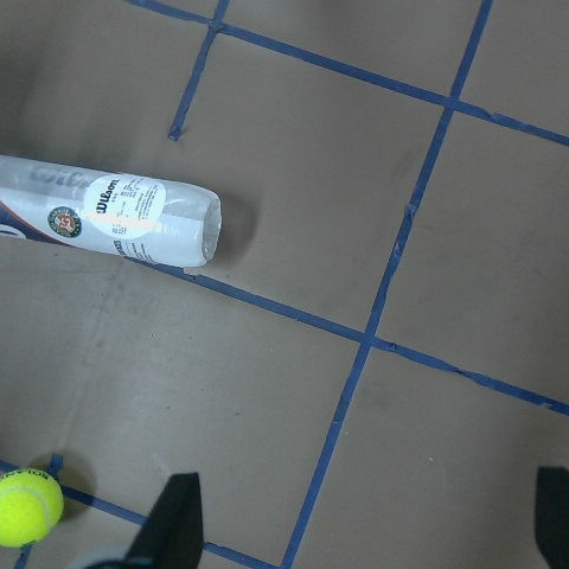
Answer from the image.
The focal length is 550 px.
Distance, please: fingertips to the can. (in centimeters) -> Approximately 38.4 centimeters
